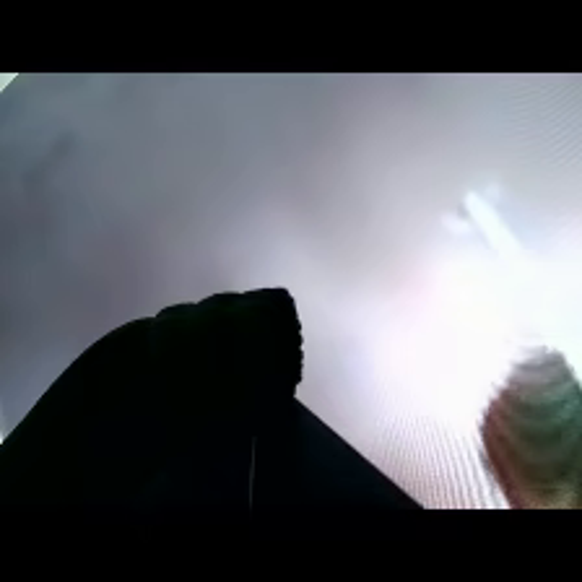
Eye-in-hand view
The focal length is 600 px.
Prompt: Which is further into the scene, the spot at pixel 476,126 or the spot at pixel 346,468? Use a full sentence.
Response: Of the spot at pixel 476,126 and the spot at pixel 346,468, the one farther from the camera is the spot at pixel 476,126.

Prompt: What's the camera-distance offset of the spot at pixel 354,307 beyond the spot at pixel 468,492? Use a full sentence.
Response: Taking the spot at pixel 468,492 as the reference, the spot at pixel 354,307 is farther away by 4.1cm.

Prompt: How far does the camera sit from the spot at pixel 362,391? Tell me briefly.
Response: The depth of the spot at pixel 362,391 is 29.2cm.

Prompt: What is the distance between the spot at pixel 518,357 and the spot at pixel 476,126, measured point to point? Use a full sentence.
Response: The straight-line distance between the spot at pixel 518,357 and the spot at pixel 476,126 is 11.6cm.

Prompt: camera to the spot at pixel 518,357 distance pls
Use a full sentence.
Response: Seen from the camera, the spot at pixel 518,357 lies at a depth of 26.0cm.

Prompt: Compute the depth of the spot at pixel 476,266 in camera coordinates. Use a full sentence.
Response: The camera is separated from the spot at pixel 476,266 by 27.6cm.

